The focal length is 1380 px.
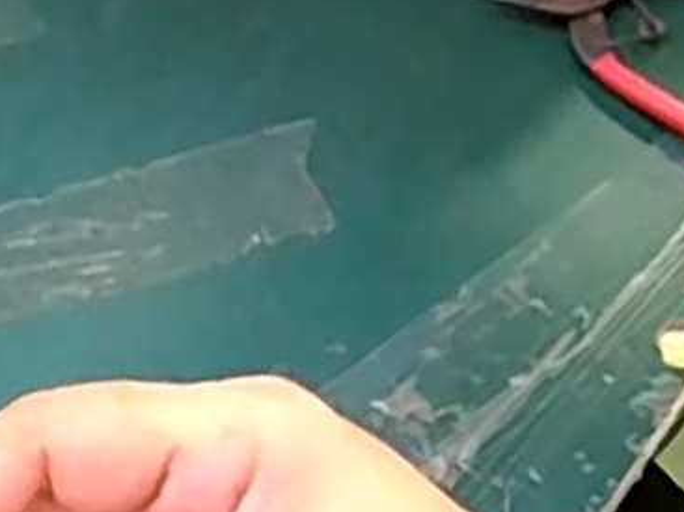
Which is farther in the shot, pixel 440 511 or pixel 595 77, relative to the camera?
pixel 595 77

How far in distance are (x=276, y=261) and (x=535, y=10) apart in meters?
0.133

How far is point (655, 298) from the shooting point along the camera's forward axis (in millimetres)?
405

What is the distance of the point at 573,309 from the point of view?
1.309 feet

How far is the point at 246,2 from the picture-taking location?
465mm

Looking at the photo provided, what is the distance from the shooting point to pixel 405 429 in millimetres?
373

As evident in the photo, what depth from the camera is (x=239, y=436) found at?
22.5cm

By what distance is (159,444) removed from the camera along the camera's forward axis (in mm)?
223

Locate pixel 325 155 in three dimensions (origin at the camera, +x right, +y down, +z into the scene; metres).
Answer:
(-0.005, -0.031, 0.429)

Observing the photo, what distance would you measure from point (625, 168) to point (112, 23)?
0.173 m

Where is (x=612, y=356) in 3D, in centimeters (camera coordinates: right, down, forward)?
(7.7, 2.9, 39.3)

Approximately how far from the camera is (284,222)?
1.353 feet

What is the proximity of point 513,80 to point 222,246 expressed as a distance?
0.114 metres

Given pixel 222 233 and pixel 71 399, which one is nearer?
pixel 71 399

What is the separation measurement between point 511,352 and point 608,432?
0.115ft

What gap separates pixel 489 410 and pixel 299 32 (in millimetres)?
151

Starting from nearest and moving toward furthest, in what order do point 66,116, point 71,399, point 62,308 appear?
point 71,399
point 62,308
point 66,116

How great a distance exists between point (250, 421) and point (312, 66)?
240 millimetres

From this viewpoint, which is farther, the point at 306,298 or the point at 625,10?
the point at 625,10

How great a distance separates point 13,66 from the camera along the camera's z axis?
444 millimetres

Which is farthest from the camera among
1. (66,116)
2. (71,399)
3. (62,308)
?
(66,116)

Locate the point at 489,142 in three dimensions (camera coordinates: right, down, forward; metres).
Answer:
(0.046, -0.036, 0.437)

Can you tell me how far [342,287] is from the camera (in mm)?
399
